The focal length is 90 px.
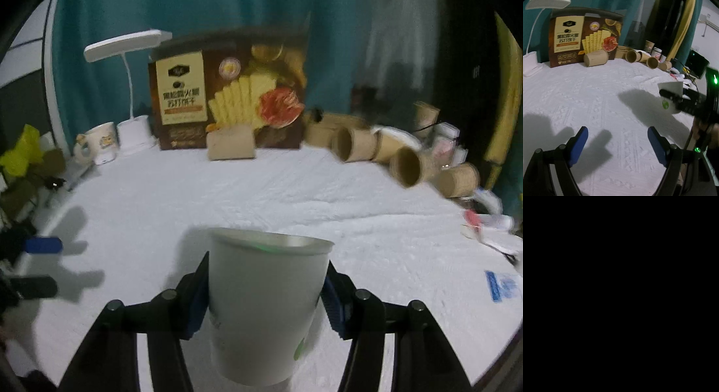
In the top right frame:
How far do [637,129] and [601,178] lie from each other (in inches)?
4.97

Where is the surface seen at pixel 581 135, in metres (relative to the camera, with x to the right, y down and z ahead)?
(-0.044, 0.042, 0.092)

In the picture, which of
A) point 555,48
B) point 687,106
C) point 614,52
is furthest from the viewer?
point 614,52

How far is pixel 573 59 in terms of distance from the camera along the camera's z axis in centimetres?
33.6

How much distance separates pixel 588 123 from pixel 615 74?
0.23 metres

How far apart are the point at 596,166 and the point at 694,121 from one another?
236 mm

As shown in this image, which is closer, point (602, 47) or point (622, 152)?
point (622, 152)

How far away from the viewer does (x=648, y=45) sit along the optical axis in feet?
2.07

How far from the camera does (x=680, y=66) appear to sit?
96.7 centimetres

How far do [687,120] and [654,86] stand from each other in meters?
0.19

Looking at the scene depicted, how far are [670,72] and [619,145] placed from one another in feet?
1.98

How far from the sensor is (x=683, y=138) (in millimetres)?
201

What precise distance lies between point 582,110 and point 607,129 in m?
0.07

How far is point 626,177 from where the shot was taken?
11.3cm

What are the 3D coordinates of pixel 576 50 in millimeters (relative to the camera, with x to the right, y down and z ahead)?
(-181, -202, 319)

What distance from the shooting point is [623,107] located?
0.23 m

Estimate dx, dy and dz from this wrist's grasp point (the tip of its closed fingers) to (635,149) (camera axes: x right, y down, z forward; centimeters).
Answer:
(3.5, 5.7, 2.9)

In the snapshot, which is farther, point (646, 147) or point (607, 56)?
point (607, 56)

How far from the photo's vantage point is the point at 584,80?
275mm

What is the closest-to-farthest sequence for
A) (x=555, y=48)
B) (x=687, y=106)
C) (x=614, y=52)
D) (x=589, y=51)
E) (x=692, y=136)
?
(x=687, y=106) < (x=692, y=136) < (x=555, y=48) < (x=589, y=51) < (x=614, y=52)

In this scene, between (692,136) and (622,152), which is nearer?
(622,152)

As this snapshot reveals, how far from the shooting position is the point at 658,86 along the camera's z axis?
224 millimetres

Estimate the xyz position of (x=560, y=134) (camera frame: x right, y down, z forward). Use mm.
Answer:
(-113, 67, 135)

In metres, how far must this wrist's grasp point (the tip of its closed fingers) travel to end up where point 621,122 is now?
0.07

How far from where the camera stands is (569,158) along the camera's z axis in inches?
2.26

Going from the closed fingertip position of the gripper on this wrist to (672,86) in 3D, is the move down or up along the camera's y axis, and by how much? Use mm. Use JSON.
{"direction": "up", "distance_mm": 69}

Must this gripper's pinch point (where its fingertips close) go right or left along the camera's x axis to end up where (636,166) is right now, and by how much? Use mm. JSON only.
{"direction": "right", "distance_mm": 34}
